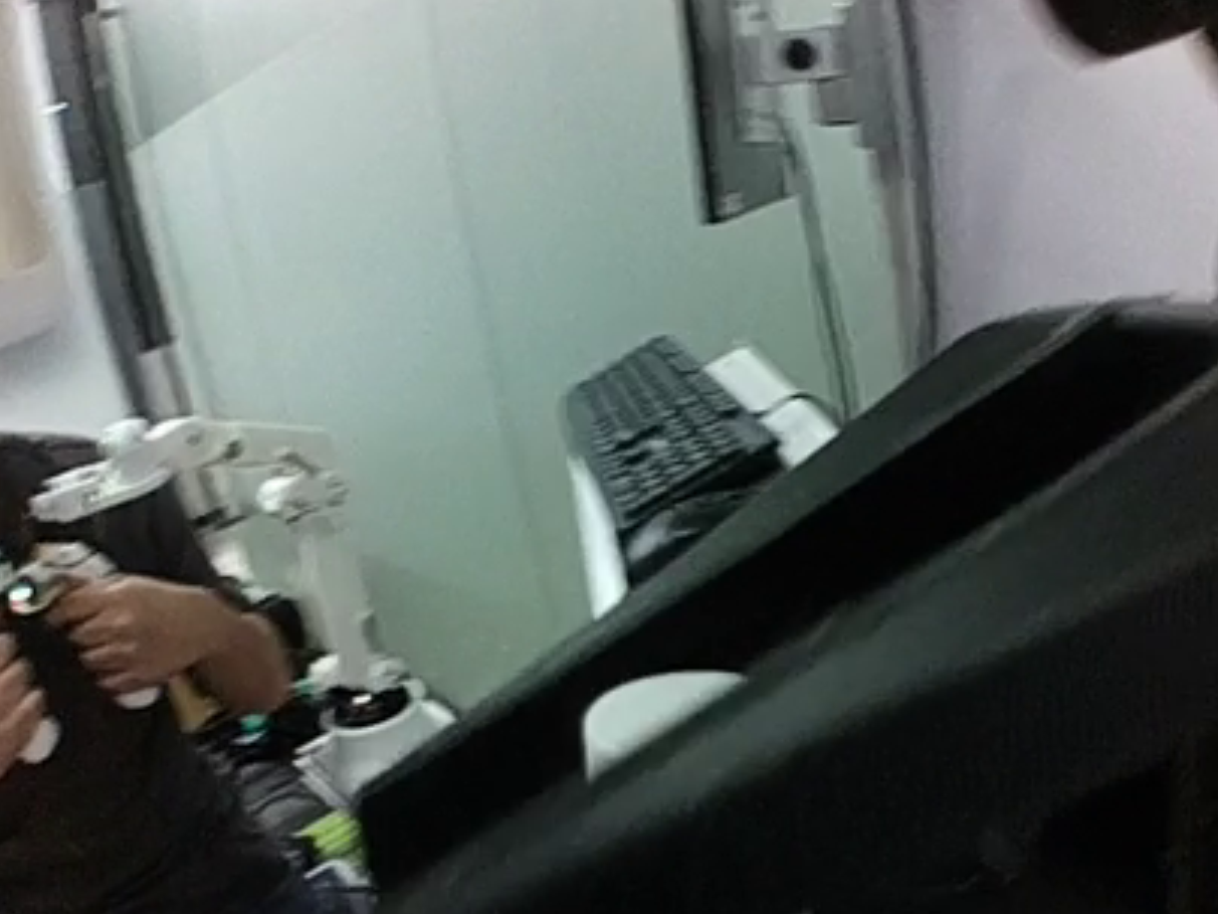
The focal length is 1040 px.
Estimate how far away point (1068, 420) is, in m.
0.086
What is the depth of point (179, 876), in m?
0.920
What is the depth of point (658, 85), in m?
1.212
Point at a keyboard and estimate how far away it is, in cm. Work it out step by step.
Pixel: (664, 438)
Edges: (591, 472), (731, 397)
Span in pixels = √((731 − 591)² + (472 − 397)²) = 159 px
True span ≈ 13.0 cm
Depth = focal length × true span ÷ span in pixels = 1040 × 13.0 ÷ 159 = 85.0 cm
